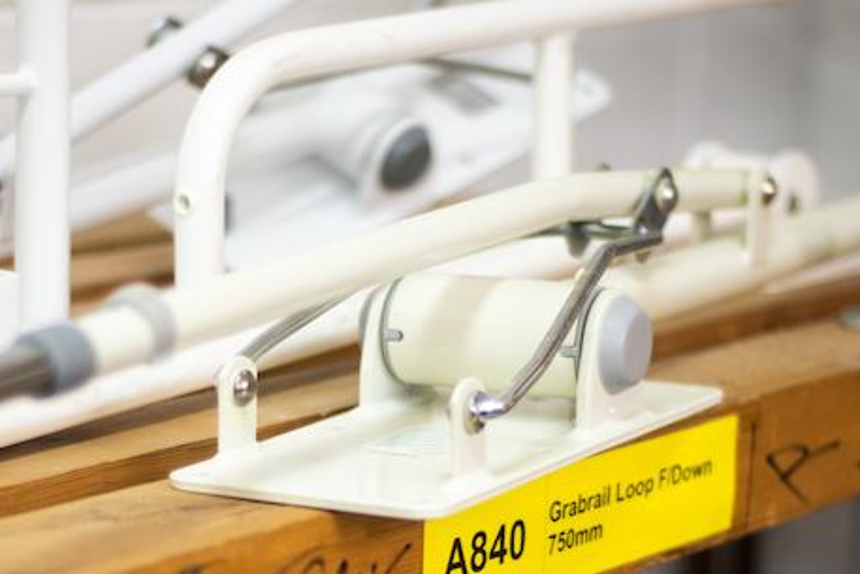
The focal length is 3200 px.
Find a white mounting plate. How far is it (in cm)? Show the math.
Pixel: (420, 454)
Endpoints: (177, 484), (721, 396)
Size in pixels = sqrt((721 - 177)**2 + (484 - 396)**2) = 551 px
Physical size ~ 22.8 cm
Distance = focal length * physical size / size in pixels = 3200 * 22.8 / 551 = 132.4 cm
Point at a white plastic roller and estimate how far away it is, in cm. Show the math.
Pixel: (503, 332)
Endpoints: (369, 320), (652, 343)
Size in pixels = sqrt((652 - 369)**2 + (343 - 320)**2) = 284 px
Physical size ~ 12.0 cm
Distance = focal length * physical size / size in pixels = 3200 * 12.0 / 284 = 135.2 cm
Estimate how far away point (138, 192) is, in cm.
158.2
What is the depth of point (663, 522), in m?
1.398
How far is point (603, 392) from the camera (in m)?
1.353
